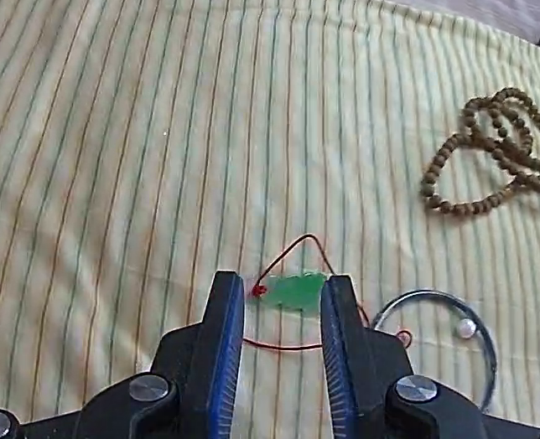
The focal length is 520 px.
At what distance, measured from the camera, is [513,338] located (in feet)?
0.762

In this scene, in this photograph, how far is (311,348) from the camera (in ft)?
0.655

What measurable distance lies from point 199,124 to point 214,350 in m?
0.153

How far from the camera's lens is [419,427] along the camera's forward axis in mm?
73

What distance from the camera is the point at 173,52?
23.9 centimetres

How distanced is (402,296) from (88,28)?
19.4cm

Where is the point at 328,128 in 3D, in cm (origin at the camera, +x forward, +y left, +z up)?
(24.9, -2.9, 4.4)

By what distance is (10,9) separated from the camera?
217 millimetres

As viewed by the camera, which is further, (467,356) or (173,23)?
(173,23)

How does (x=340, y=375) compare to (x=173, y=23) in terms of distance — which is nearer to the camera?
(x=340, y=375)

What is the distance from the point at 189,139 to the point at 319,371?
11.3 cm

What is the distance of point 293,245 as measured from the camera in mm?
217

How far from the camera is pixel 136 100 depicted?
8.72 inches

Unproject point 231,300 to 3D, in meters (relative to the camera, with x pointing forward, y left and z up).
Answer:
(0.111, 0.008, -0.018)

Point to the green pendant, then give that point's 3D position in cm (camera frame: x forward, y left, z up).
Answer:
(295,291), at (21.0, -1.0, -2.9)

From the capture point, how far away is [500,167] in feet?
0.879

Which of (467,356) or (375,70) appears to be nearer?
(467,356)

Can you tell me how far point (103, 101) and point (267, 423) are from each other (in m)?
0.151
